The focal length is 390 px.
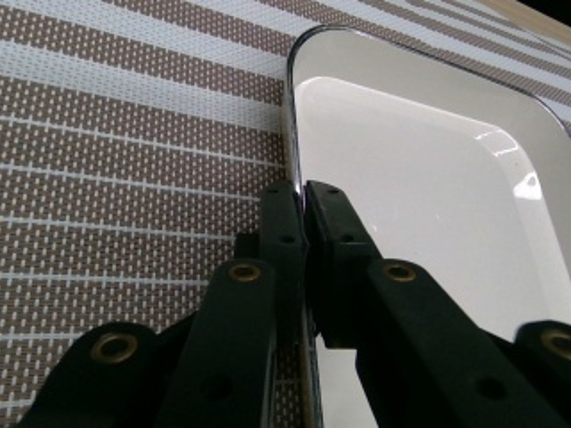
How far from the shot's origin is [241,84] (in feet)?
0.419

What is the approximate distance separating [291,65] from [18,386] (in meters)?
0.097

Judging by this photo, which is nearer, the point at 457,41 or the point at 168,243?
the point at 168,243

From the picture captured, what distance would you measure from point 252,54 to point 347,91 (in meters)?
0.038

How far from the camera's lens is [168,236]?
100 mm

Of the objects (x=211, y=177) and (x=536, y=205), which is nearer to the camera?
(x=211, y=177)

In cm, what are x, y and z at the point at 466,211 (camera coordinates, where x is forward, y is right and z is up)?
(15.4, 7.1, 0.1)

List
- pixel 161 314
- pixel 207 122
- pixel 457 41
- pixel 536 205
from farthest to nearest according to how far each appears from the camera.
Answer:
pixel 457 41 → pixel 536 205 → pixel 207 122 → pixel 161 314

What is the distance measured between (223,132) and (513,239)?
12.5 cm

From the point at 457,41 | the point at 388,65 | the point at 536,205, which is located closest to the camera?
the point at 388,65

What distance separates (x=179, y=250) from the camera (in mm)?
100

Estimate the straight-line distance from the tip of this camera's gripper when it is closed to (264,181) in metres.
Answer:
0.022

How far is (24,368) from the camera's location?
0.076m

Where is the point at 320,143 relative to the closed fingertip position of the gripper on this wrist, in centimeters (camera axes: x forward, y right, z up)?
(1.7, 0.6, 3.1)

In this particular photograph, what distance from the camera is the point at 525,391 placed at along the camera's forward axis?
0.047 meters

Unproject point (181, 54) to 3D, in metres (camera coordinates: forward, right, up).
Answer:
(0.121, -0.033, 0.050)

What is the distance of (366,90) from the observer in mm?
153

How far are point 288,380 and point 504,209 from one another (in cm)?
12.3

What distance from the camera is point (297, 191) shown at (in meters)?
0.098

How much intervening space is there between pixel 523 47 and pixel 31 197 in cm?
27.3

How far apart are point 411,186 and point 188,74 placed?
0.087m

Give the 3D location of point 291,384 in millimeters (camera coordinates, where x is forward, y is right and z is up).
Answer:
(96, 1, -42)

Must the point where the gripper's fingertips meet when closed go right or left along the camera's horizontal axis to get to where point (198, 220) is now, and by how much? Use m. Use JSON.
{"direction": "left", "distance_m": 0.029}

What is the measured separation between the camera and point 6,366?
75 millimetres

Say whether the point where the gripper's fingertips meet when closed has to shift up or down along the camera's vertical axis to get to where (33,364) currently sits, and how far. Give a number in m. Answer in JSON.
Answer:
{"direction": "down", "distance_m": 0.023}

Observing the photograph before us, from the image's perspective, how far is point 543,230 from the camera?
173 mm
